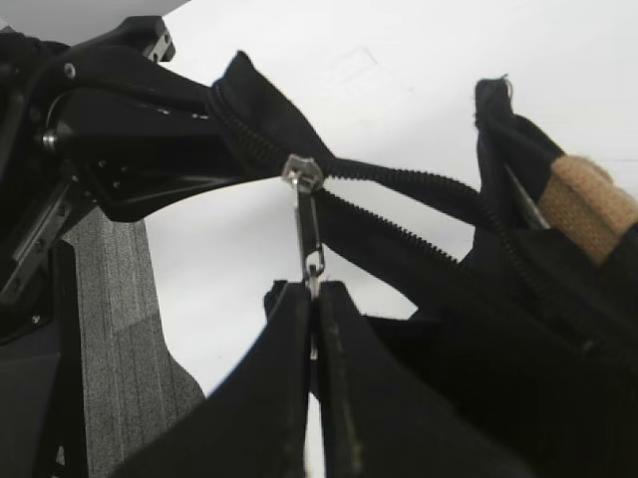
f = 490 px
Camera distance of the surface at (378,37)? 43.4 centimeters
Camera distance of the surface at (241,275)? 37.8 centimeters
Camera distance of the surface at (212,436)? 6.3 centimeters
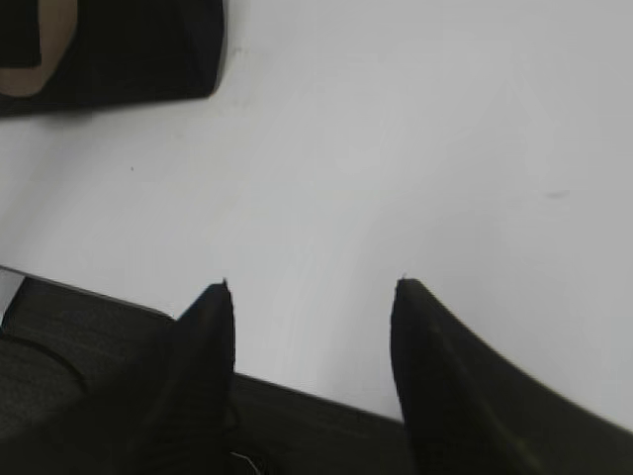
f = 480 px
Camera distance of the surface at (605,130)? 37.3 centimeters
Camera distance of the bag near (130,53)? 36.2 centimeters
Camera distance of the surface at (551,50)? 40.9 centimeters
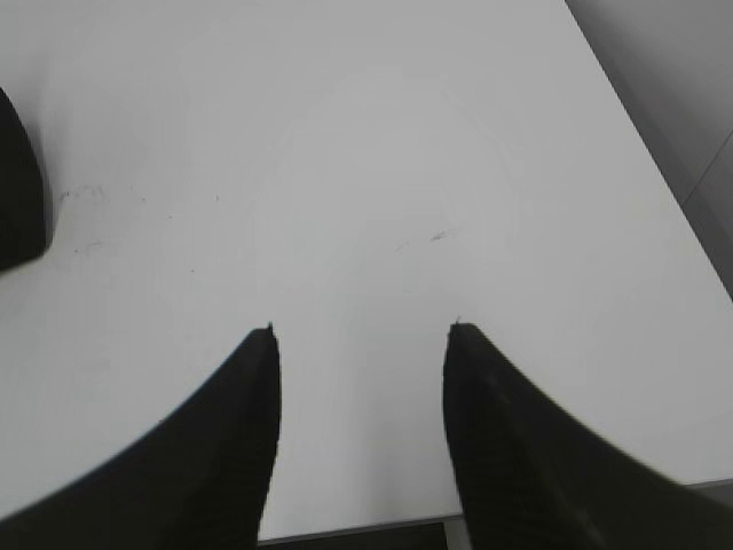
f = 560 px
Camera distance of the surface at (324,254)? 39.5 centimeters
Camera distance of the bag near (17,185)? 39.6 centimeters
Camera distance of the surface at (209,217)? 41.8 centimeters
